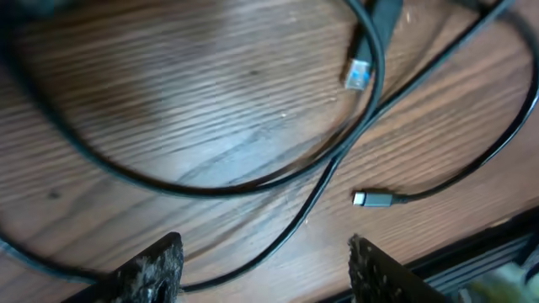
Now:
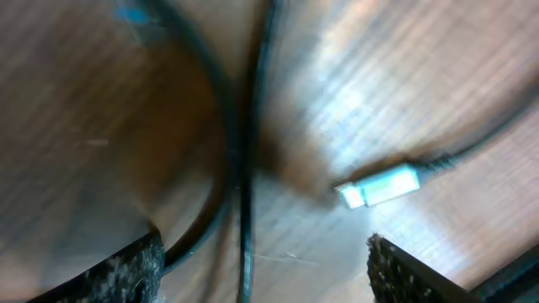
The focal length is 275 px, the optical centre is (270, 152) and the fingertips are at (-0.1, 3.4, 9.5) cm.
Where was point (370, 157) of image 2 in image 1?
[374, 181]
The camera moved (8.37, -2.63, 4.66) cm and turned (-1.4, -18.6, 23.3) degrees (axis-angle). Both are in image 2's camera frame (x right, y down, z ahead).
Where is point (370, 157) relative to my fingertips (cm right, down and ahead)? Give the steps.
Match in image 1: (374, 181)
Lens distortion: small
Without the rotation = (374, 181) rotated by (1.4, 18.6, -23.3) degrees = (495, 107)
Disparity in x = 495 - 370 = 125 px
Pixels from centre = 495 - 270 = 225 px
Depth = (focal length * move right - pixels from centre * move ahead) / disparity = (275 * 8.37 - 225 * 4.66) / 125 = (2301.75 - 1048.5) / 125 = 1253.25 / 125 = 10.0 cm
Right of the camera = (x - centre x) * depth / focal length = (370 - 270) * 10.0 / 275 = 3.6 cm
Down from the camera = (y - centre y) * depth / focal length = (157 - 152) * 10.0 / 275 = 0.2 cm
Offset = (right, down, depth) - fingertips = (3.6, 0.2, 10.0) - (-0.1, 3.4, 9.5) = (3.7, -3.2, 0.5) cm
Would closing now pinch that exact spot? no
